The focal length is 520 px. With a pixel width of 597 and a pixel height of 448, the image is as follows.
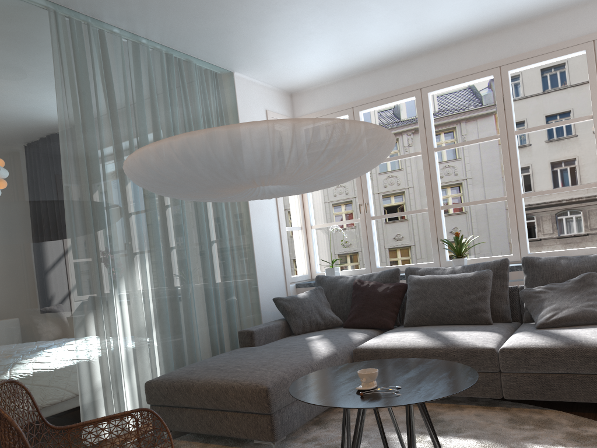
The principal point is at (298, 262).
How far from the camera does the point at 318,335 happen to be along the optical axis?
13.3 ft

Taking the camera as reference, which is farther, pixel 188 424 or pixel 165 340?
pixel 165 340

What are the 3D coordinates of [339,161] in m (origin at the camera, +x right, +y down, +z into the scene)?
(0.19, -0.48, 2.44)

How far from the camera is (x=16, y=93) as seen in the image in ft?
9.53

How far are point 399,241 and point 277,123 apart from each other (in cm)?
6221

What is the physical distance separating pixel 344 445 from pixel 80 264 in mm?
1930

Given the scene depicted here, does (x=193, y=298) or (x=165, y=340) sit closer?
(x=165, y=340)

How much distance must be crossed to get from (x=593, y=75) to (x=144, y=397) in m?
4.11

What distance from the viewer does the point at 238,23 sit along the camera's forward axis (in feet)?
12.2

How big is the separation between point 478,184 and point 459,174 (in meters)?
2.54

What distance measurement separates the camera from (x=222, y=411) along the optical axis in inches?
116

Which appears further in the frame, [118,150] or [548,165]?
[548,165]

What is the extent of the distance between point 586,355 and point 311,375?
4.98 feet

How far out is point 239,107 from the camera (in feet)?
15.3

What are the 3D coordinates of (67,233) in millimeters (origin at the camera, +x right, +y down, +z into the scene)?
(-1388, -175, 3095)

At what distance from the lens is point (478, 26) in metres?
4.24

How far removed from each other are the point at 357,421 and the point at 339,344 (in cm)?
139

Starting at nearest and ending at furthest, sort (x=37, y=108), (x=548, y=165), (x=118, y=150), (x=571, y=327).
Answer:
1. (x=37, y=108)
2. (x=571, y=327)
3. (x=118, y=150)
4. (x=548, y=165)

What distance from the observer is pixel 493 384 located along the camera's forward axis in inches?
121

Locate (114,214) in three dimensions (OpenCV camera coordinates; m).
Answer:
(-1.21, -0.32, 3.40)

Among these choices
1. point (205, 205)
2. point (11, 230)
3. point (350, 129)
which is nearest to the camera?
point (350, 129)

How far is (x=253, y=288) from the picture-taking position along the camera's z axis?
4.60 meters

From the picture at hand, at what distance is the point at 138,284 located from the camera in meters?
3.51
